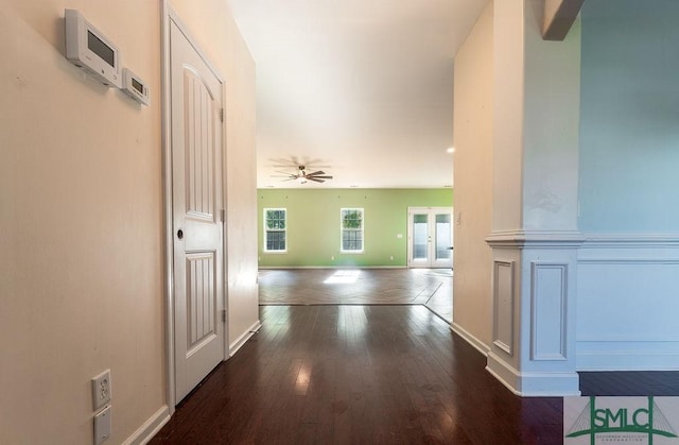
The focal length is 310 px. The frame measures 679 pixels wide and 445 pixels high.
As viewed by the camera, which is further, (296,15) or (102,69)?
(296,15)

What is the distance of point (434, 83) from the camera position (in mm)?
3461

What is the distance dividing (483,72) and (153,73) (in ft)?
7.52

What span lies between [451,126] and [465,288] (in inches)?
114

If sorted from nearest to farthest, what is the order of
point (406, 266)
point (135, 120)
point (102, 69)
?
point (102, 69), point (135, 120), point (406, 266)

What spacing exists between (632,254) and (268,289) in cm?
506

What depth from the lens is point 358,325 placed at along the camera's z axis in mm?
3203

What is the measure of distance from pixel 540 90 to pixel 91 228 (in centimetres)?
229

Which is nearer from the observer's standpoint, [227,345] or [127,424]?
[127,424]

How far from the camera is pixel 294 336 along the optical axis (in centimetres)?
284

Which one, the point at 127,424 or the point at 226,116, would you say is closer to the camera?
the point at 127,424

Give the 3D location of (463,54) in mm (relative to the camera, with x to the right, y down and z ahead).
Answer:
(1134, -1538, 2805)

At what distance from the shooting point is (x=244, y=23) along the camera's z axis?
2514mm

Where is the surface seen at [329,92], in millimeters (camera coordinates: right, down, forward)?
(-120, -1543, 3645)

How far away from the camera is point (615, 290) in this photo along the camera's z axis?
83.1 inches

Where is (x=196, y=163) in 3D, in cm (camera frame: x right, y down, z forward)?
(-88, -37, 188)

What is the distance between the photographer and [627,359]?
2.10m

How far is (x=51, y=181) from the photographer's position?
3.10 feet

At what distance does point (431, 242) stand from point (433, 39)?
7.97 metres

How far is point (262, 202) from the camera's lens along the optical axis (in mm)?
9953

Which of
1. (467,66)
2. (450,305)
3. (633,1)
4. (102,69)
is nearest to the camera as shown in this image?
(102,69)

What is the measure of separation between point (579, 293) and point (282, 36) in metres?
3.06

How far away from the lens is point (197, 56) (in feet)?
6.19
